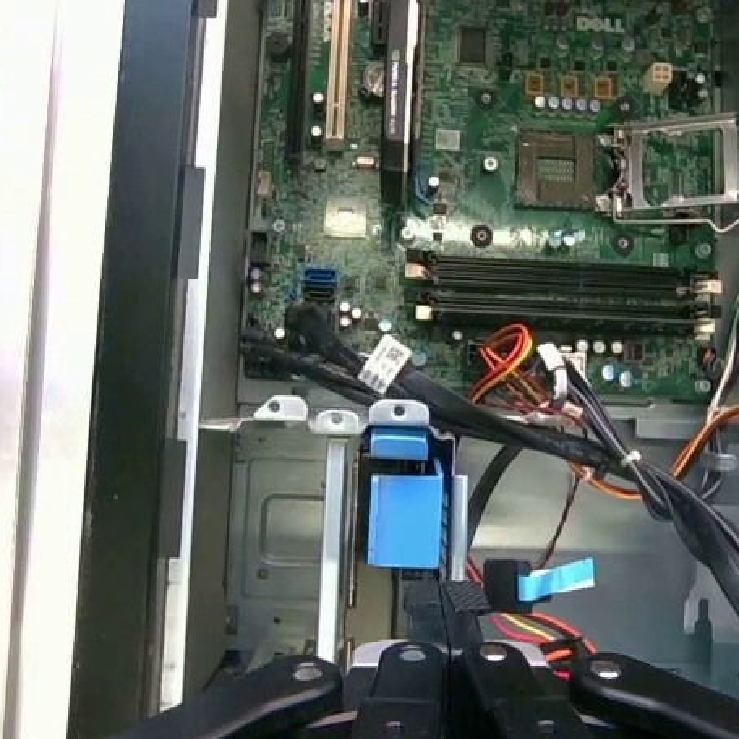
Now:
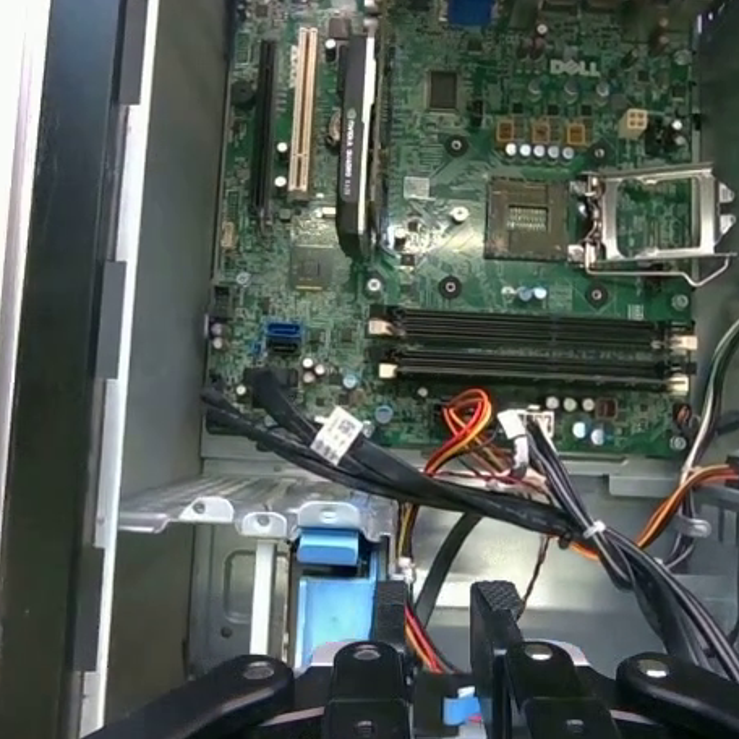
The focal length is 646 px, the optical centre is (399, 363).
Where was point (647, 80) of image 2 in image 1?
[670, 37]
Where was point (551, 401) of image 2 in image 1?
[581, 344]
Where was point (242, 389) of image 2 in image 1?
[280, 333]
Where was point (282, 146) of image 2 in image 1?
[318, 97]
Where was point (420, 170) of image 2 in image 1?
[451, 123]
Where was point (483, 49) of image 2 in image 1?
[511, 6]
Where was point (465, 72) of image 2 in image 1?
[494, 28]
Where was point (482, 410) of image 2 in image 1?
[521, 345]
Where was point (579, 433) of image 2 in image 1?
[608, 376]
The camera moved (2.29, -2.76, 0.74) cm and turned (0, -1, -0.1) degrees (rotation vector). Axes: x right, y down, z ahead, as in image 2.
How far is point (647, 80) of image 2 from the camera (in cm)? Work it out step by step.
Same point in image 1: (670, 37)
Lens distortion: small
Without the rotation = (670, 37) rotated by (0, 1, 0.1) degrees = (684, 35)
Parallax in y = 35 - 80 = -45 px
Pixels from centre = 35 - 363 = -328 px
Depth = (focal length · move down - pixels from centre · move ahead) / parallax = (646 · (-2.76) - (-328) · 0.74) / (-45) = (-1782.96 - (-242.72)) / (-45) = -1540.24 / (-45) = 34.2 cm
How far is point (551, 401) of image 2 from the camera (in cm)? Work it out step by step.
Same point in image 1: (581, 344)
Lens distortion: small
Without the rotation = (581, 344) rotated by (0, 1, 0.1) degrees = (593, 344)
Parallax in y = 344 - 401 = -57 px
Pixels from centre = 344 - 363 = -19 px
Depth = (focal length · move down - pixels from centre · move ahead) / parallax = (646 · (-2.76) - (-19) · 0.74) / (-57) = (-1782.96 - (-14.06)) / (-57) = -1768.9 / (-57) = 31.0 cm
